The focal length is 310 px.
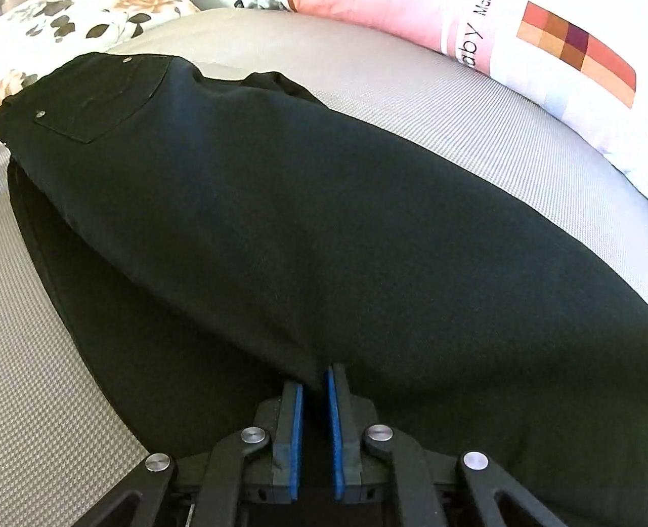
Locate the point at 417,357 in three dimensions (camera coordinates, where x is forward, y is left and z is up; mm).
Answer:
(114, -37, -36)

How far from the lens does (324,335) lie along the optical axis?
0.117m

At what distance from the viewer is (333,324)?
0.120 metres

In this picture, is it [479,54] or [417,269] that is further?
[479,54]

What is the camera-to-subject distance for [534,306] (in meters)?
0.129

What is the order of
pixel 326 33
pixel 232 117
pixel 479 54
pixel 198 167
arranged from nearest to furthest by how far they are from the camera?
1. pixel 198 167
2. pixel 232 117
3. pixel 479 54
4. pixel 326 33

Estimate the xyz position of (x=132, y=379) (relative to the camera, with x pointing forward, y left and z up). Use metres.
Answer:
(0.105, 0.080, -0.046)

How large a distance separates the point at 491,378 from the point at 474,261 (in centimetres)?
5.7

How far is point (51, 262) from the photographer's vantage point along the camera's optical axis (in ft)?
0.428

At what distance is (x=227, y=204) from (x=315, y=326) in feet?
0.242

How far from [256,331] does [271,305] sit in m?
0.012

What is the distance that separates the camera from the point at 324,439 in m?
0.097

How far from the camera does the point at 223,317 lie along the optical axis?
0.119 m

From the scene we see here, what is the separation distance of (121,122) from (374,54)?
0.292m

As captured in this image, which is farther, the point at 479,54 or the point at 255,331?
the point at 479,54

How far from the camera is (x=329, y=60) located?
296 millimetres

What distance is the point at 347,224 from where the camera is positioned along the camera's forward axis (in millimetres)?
144

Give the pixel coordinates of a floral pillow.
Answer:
[80,11]
